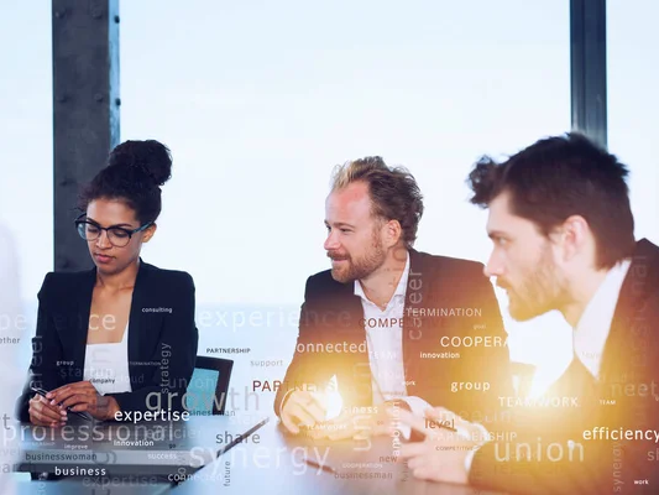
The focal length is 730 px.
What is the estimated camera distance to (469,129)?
7.27ft

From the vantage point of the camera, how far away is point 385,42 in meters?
2.31

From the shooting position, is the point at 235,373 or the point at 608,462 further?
the point at 235,373

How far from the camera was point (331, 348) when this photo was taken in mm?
2270

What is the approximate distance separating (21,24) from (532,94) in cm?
172

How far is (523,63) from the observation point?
2.26 meters

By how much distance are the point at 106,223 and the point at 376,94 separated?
98 centimetres

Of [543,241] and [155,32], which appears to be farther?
[155,32]

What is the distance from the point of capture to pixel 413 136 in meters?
2.25

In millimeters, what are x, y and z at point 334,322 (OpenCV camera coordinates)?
(15, 235, 2291)

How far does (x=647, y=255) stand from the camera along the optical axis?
6.52ft

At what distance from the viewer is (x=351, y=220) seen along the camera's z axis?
234 cm

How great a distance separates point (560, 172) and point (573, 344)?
49 cm

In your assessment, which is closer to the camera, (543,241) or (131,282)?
(543,241)

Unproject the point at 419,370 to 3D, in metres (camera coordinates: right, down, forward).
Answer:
(0.27, 0.37, 2.22)

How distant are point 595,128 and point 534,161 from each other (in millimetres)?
265

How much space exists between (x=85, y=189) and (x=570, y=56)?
1644 mm

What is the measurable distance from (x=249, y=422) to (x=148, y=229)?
693 millimetres

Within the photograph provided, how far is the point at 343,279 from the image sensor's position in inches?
90.7

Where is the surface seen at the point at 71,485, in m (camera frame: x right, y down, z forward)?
(-0.63, 0.58, 1.77)

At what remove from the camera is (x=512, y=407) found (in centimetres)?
215
